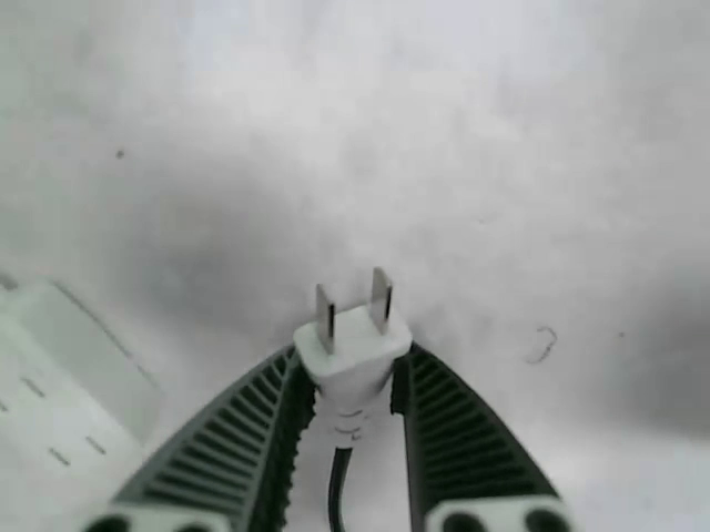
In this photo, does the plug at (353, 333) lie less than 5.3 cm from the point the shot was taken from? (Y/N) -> N
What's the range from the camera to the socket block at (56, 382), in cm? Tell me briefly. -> Around 14.0 cm.
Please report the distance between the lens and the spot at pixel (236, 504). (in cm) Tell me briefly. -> Estimated at 8.1 cm.
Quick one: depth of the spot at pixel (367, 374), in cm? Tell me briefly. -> Around 11.9 cm.
